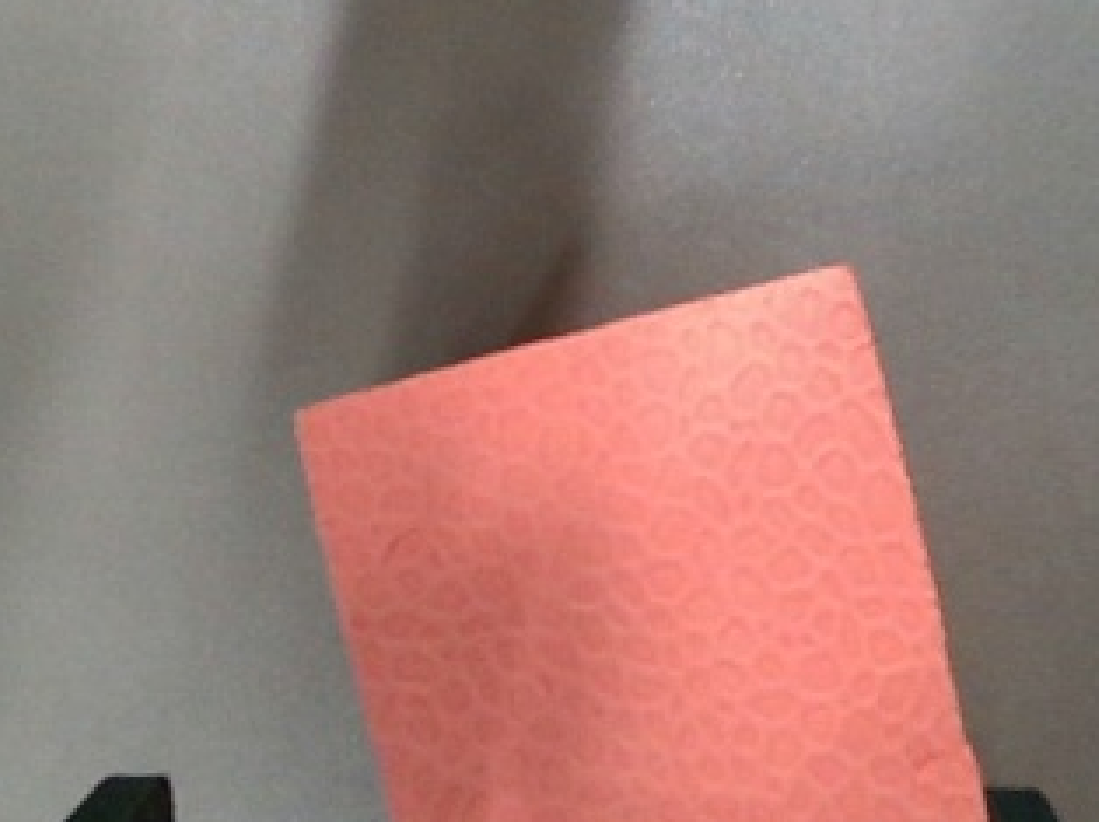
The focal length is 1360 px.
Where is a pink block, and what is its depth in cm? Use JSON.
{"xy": [631, 571], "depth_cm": 13.2}
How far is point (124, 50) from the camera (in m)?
0.212
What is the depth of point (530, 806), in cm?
13.1
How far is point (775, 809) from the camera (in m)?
0.129
